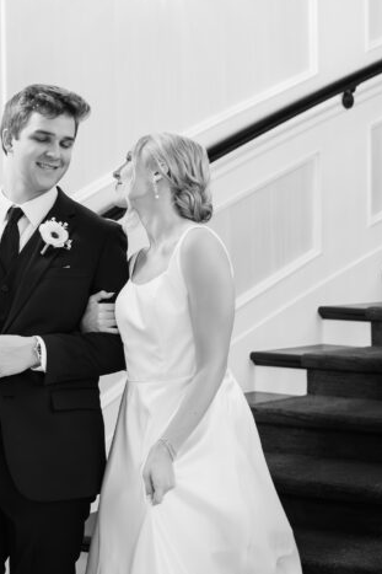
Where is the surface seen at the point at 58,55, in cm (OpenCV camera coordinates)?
(-45, -77, 420)

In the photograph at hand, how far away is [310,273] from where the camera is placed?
202 inches

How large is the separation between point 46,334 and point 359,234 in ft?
8.26

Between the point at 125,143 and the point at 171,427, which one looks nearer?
the point at 171,427

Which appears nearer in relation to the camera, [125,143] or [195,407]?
[195,407]

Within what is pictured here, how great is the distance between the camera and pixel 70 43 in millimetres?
4254

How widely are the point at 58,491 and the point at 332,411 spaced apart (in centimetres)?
148

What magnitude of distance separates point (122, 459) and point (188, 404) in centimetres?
21

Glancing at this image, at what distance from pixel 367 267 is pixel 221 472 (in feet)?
7.98

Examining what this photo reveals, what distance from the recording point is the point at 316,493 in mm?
3854

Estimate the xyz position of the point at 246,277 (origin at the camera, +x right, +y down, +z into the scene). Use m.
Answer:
(0.22, -0.04, 4.91)

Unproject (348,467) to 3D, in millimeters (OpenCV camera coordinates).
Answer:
(505, 580, 4036)

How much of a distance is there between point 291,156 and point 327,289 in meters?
0.57

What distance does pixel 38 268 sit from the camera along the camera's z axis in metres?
3.04

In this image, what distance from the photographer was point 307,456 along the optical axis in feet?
13.9

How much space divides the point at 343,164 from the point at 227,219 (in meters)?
0.69

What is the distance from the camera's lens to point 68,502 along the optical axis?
302cm

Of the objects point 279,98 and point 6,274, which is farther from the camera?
point 279,98

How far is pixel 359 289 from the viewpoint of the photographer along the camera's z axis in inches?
207

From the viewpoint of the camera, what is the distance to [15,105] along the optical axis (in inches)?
120

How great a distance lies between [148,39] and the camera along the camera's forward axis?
4582 millimetres
